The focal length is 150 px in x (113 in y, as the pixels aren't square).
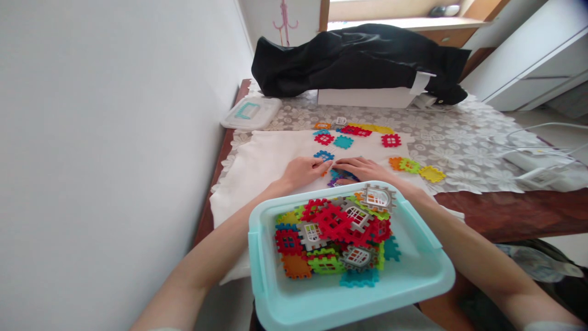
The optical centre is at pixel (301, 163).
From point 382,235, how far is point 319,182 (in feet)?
0.62

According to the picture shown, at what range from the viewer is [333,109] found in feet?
1.88

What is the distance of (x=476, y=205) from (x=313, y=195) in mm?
414

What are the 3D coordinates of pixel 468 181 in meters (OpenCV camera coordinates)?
(0.432, 0.063, 0.376)

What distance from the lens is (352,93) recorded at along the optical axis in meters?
0.58

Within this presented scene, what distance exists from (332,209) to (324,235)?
5.2 centimetres

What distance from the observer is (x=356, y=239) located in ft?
0.73

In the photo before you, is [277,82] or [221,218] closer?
[221,218]

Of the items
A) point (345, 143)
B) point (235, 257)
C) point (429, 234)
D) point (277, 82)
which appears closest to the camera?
point (429, 234)

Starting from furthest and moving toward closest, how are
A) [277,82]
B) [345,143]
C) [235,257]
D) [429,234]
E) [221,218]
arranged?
[277,82], [345,143], [221,218], [235,257], [429,234]

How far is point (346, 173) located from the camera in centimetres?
39.2

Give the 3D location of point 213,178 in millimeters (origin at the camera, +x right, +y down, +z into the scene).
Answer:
(-245, 57, 403)

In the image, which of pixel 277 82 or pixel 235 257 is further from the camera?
pixel 277 82

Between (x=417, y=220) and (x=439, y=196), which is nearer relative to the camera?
(x=417, y=220)

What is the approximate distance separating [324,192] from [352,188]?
0.05 meters

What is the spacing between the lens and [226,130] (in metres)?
0.52

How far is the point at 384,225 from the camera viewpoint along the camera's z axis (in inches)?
9.42

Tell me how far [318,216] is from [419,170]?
341 mm

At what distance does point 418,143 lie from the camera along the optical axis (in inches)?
17.90

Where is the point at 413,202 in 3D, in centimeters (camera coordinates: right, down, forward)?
(20.5, 9.5, 26.5)

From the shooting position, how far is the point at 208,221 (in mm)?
329

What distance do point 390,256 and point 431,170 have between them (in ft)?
1.01

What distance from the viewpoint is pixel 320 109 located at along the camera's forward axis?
1.903 feet
